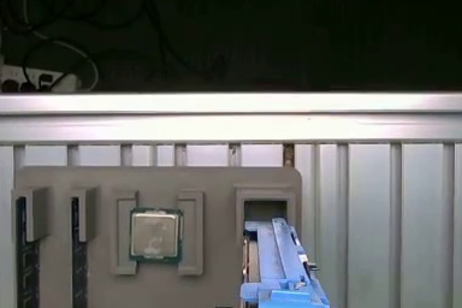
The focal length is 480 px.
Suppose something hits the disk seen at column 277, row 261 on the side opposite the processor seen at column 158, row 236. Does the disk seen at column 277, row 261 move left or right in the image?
left

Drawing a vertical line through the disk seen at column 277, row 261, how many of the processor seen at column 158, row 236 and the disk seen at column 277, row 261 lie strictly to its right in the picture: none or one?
none

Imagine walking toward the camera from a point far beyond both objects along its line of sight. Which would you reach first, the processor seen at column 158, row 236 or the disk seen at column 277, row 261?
the processor

